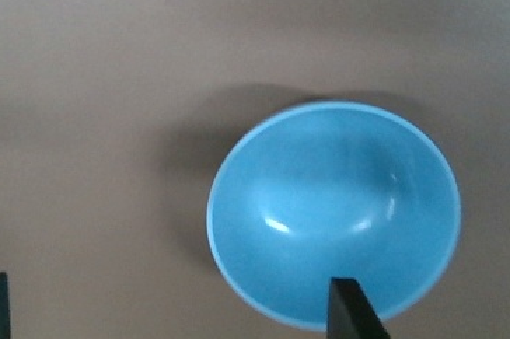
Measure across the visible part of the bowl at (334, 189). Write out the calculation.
Physical size: about 13.5 cm
Opposite edges: (207, 234), (459, 193)
Size in the image = sqrt((459 - 207)^2 + (234 - 193)^2) = 255 px
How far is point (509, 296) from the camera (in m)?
0.36
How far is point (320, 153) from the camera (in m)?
0.33
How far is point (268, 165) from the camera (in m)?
0.34
